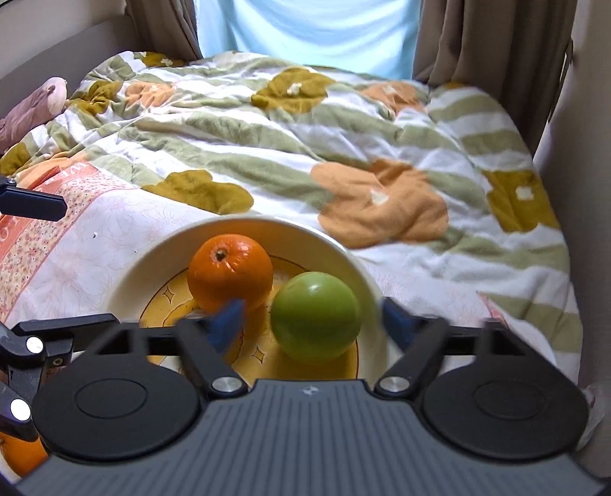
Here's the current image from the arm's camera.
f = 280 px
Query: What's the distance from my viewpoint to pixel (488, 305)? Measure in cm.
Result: Approx. 22 cm
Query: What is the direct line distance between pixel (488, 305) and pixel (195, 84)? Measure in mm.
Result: Approx. 1095 mm
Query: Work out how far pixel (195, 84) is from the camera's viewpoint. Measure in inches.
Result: Approx. 35 in
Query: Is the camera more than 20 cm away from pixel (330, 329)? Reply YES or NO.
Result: NO
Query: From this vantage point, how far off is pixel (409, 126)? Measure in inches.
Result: Approx. 25 in
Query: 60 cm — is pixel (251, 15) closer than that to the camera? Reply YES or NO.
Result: NO
